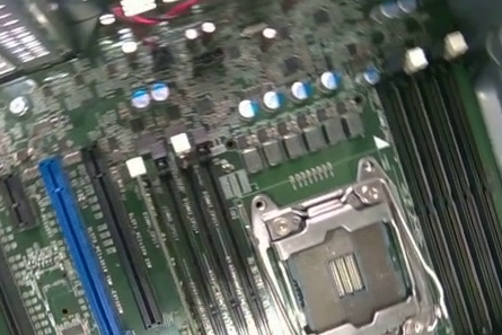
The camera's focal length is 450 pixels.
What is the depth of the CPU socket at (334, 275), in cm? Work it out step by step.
Real size ≈ 7.5 cm
Endpoints: (274, 297), (417, 246)
Apparent size = sqrt((417 - 274)^2 + (297 - 246)^2) = 152 px
Depth = focal length * real size / apparent size = 450 * 7.5 / 152 = 22.2 cm
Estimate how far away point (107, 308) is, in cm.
20.7
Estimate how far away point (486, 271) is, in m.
0.221
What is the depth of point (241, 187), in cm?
21.7
